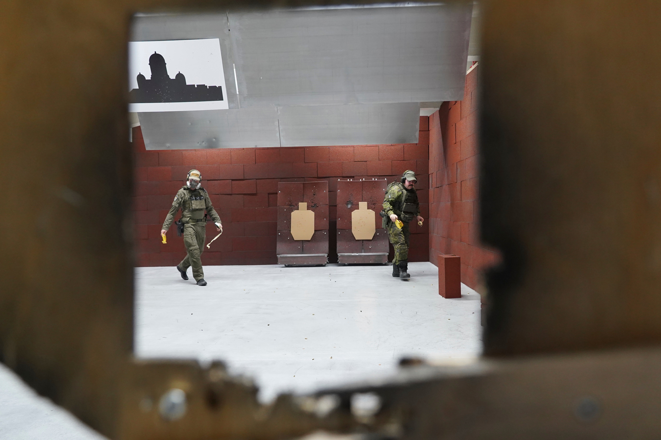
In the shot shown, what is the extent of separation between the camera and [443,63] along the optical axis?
4609 millimetres

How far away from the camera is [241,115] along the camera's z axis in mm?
7250

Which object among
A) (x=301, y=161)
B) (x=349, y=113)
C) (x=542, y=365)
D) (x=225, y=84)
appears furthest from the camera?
(x=301, y=161)

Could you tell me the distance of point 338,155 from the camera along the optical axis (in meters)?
8.29

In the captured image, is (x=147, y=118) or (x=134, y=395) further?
(x=147, y=118)

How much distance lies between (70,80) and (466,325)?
3.60 metres

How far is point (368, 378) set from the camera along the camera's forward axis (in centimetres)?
56

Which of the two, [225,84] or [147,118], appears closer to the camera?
[225,84]

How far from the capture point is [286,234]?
8125 mm

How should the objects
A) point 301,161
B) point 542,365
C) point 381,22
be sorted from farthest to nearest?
point 301,161 → point 381,22 → point 542,365

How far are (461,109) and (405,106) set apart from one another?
166 cm

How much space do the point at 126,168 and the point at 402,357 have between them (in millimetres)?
491

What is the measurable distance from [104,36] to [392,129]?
280 inches

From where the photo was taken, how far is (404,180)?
6523 mm

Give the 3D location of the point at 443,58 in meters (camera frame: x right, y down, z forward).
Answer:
(1.23, -1.76, 4.57)

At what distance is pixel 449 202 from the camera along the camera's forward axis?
6363 mm

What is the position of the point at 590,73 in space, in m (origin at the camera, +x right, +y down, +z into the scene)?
(0.35, -0.20, 0.56)

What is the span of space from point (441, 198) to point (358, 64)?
319 cm

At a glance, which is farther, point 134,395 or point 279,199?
point 279,199

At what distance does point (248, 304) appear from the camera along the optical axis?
471cm

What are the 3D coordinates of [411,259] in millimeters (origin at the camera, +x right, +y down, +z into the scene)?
(1606, 786, 8328)

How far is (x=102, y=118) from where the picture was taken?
60 cm

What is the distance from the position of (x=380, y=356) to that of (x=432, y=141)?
18.7 feet
